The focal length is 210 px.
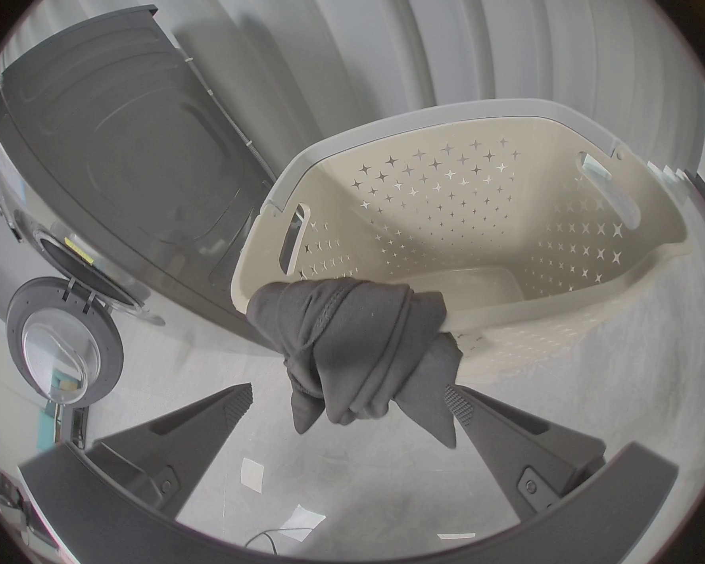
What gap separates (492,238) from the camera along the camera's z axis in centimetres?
36.0

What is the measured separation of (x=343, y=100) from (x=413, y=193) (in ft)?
1.353

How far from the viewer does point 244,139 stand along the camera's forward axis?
40.2 centimetres

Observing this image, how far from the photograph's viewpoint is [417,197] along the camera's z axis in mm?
323

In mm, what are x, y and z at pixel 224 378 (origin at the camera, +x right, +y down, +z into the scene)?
(-409, 312, 557)

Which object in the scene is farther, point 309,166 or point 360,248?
point 360,248

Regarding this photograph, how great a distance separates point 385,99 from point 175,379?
4.102ft

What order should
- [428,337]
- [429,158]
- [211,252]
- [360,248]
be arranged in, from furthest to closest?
1. [360,248]
2. [211,252]
3. [429,158]
4. [428,337]

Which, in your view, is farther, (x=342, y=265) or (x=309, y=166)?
(x=342, y=265)

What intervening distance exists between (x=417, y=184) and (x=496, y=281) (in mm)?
297

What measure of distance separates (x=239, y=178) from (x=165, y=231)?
0.220m

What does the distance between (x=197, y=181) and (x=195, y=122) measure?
0.134 meters

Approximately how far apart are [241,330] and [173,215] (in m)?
0.242

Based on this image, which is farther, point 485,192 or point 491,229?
point 491,229

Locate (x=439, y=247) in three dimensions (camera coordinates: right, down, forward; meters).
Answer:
(0.183, -0.072, 0.412)

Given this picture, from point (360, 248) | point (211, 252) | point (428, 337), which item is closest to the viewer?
point (428, 337)

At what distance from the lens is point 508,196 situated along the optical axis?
0.279m

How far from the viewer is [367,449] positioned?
1.118 feet

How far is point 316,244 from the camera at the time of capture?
0.953 feet

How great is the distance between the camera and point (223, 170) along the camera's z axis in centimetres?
34.8

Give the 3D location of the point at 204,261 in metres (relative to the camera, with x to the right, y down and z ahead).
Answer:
(-0.251, -0.036, 0.301)

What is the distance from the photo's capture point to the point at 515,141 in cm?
21.1

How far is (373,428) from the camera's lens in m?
0.360
